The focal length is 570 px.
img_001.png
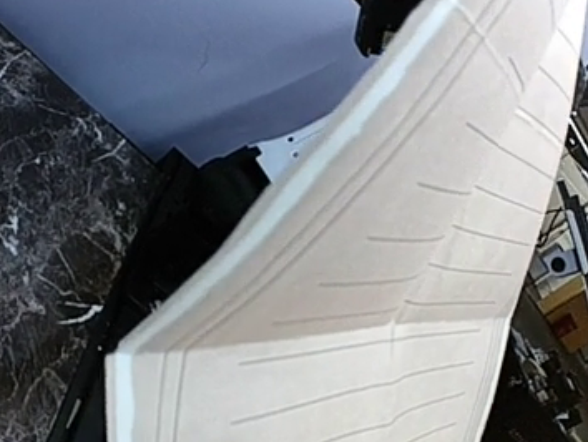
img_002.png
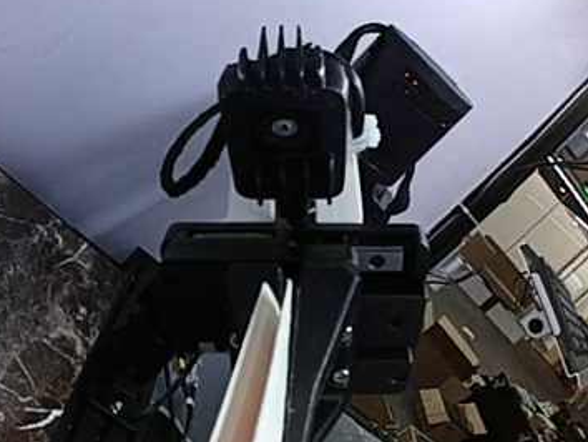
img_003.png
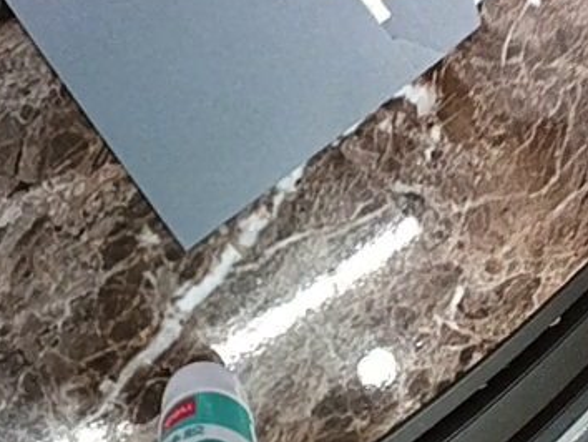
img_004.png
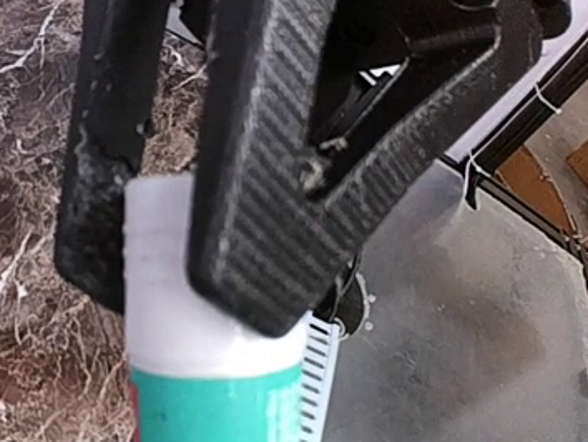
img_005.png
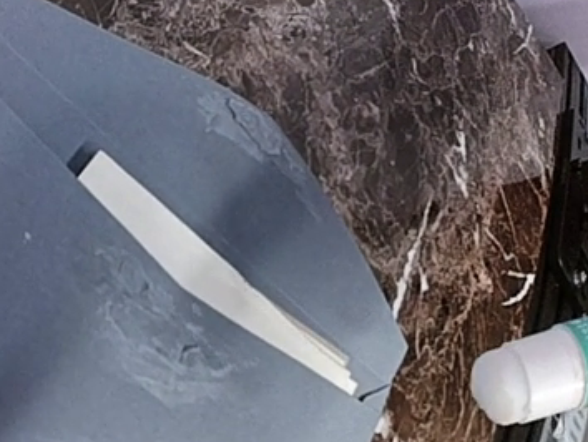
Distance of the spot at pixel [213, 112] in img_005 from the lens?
20.7 centimetres

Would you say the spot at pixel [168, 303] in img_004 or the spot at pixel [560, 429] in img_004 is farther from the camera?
The spot at pixel [560, 429] in img_004

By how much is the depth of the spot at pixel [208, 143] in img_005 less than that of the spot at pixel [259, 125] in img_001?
55.1 centimetres

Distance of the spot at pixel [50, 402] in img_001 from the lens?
38.2 centimetres

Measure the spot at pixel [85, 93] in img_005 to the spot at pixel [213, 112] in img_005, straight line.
5.0 centimetres

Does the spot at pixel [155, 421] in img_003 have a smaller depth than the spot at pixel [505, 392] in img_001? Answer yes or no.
Yes

